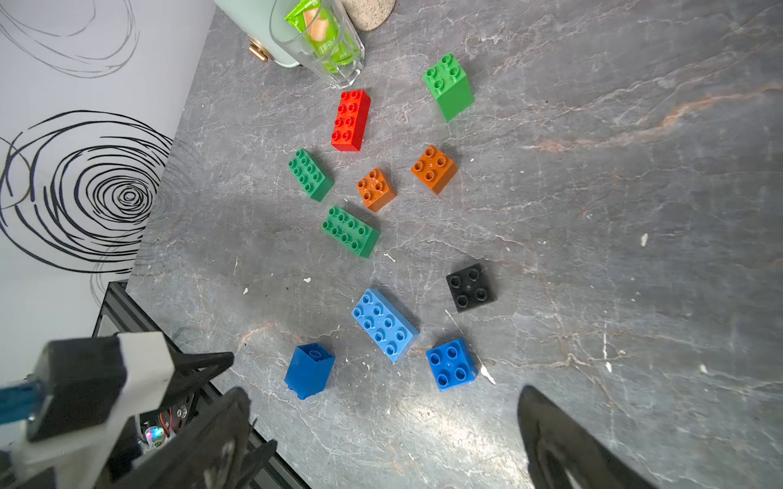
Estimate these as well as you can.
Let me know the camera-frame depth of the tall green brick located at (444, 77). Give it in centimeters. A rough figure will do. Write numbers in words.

twenty-five centimetres

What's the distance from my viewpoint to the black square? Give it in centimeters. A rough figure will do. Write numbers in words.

twenty-three centimetres

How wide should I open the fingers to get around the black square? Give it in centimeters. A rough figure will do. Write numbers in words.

three centimetres

